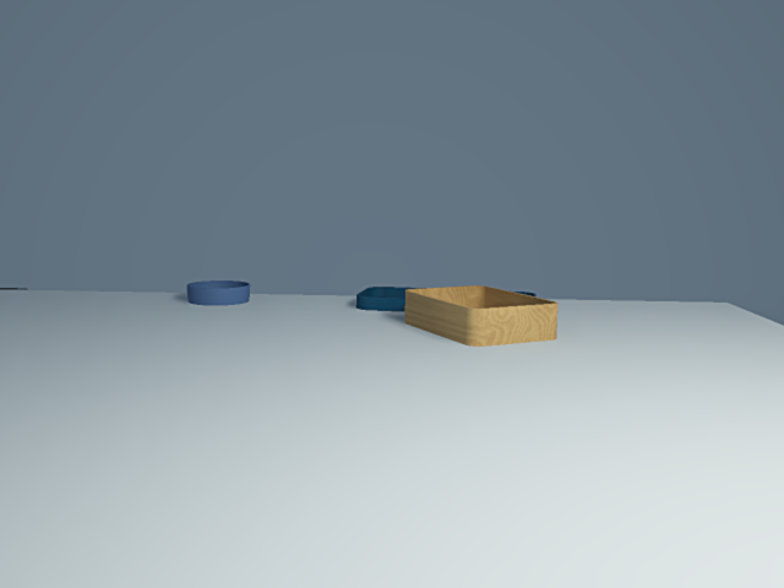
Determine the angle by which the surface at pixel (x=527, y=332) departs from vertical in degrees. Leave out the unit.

0

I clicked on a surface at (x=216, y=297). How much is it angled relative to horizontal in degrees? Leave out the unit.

86

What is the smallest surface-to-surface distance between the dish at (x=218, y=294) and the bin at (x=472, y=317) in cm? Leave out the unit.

15.8

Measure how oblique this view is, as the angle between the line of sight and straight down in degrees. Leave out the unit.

82

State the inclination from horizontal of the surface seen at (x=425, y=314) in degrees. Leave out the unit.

90

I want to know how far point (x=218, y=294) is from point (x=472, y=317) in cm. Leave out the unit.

24.8

